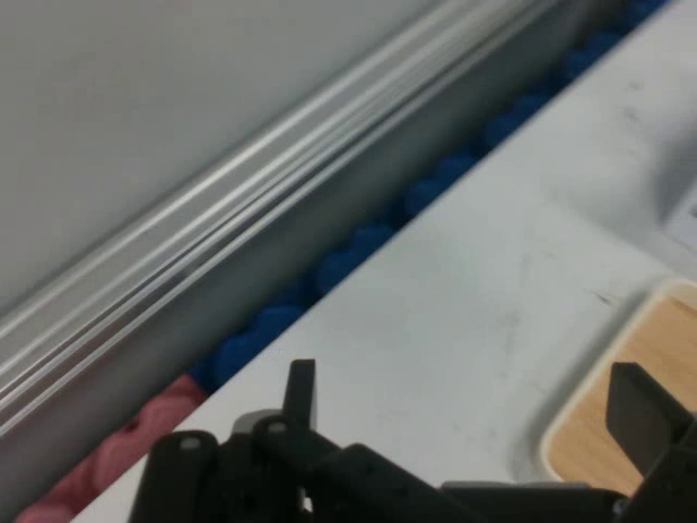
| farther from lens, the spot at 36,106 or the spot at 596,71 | The spot at 596,71. |
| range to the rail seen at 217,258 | 62 centimeters. |
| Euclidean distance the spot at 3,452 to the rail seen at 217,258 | 27 centimeters. |
